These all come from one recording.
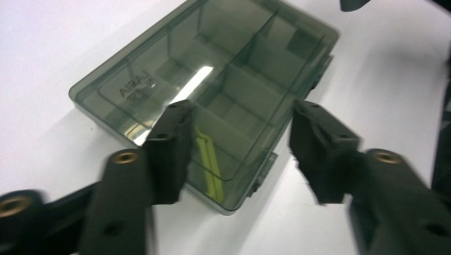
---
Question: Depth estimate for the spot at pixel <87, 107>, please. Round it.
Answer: 6 inches.

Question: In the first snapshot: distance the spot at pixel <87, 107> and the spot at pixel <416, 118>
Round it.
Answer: 13 inches.

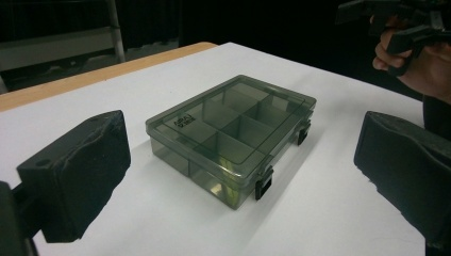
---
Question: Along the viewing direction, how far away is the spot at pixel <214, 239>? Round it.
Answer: 8 inches.

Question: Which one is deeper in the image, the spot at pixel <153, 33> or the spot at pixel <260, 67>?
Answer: The spot at pixel <153, 33>.

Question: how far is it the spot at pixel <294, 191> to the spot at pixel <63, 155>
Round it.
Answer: 9 inches.

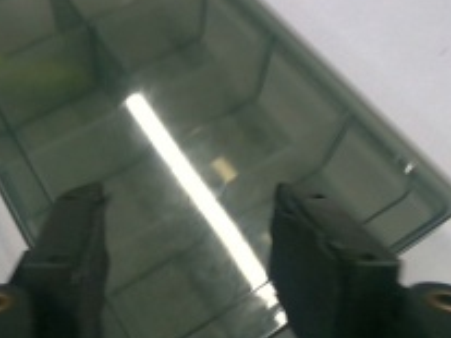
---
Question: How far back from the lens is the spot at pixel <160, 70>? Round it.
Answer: 10 inches.

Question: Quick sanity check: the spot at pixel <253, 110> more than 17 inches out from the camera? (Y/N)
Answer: N.

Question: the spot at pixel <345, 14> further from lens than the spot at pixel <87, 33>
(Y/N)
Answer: Y.

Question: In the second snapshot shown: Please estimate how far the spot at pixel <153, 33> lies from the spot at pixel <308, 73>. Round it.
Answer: 78 inches.

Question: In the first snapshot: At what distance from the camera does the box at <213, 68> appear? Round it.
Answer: 9 inches.

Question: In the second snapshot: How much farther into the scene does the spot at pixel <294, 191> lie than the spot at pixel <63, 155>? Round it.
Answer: 8 inches.

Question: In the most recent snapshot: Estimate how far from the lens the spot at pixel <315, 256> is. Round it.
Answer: 3 inches.

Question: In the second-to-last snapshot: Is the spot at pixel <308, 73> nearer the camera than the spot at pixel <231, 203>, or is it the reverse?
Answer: The spot at pixel <231, 203>.

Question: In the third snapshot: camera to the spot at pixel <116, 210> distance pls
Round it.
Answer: 8 inches.

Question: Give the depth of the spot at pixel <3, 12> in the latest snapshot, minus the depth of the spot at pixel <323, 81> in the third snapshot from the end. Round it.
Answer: -2 inches.

